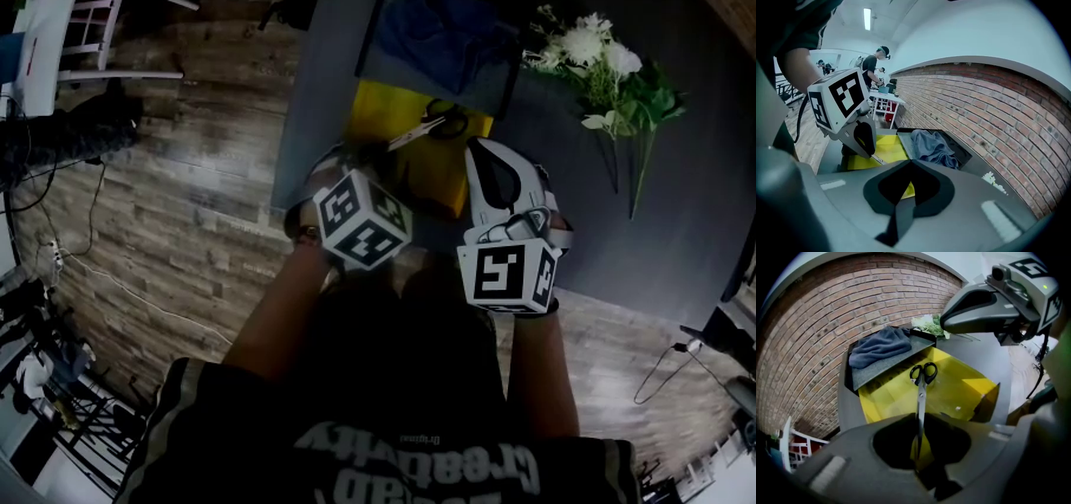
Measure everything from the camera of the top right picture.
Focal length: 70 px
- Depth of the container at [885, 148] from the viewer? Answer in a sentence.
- The camera is separated from the container at [885, 148] by 9.9in.
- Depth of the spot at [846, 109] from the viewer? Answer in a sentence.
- The camera is separated from the spot at [846, 109] by 3.4in.
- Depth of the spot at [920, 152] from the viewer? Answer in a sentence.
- The camera is separated from the spot at [920, 152] by 7.0in.
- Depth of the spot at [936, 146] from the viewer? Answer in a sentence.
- The camera is separated from the spot at [936, 146] by 7.6in.
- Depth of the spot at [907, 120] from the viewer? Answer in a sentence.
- The camera is separated from the spot at [907, 120] by 56.6in.
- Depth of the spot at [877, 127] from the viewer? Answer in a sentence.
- The camera is separated from the spot at [877, 127] by 64.4in.
